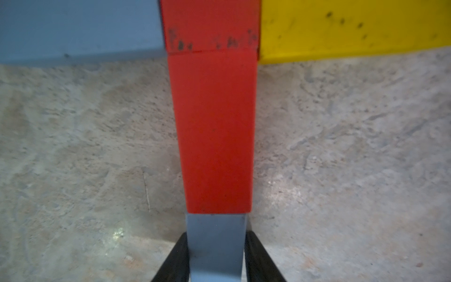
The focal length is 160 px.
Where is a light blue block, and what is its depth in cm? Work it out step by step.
Location: (216, 232)
Edge pixels: (188, 247), (243, 247)
Span in the image = 243 - 188 = 55 px
Physical span ≈ 2.8 cm
Distance = focal length × physical span / span in the image = 160 × 2.8 / 55 = 8.1 cm
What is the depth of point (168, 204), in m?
0.085
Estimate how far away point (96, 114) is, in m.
0.070
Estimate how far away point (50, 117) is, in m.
0.071
